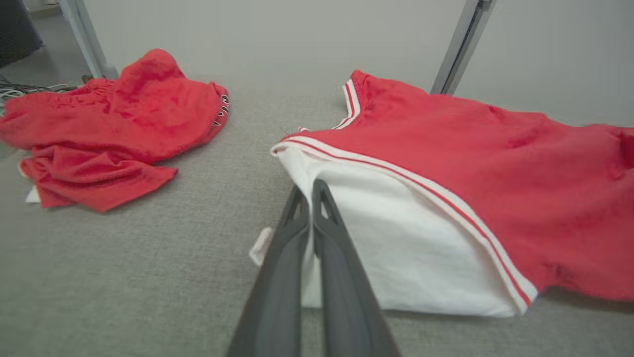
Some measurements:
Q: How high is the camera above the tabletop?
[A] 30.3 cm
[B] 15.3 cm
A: [B]
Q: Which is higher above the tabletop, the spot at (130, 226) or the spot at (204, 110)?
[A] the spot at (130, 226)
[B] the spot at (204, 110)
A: [B]
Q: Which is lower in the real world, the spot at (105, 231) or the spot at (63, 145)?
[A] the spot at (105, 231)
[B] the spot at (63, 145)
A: [A]
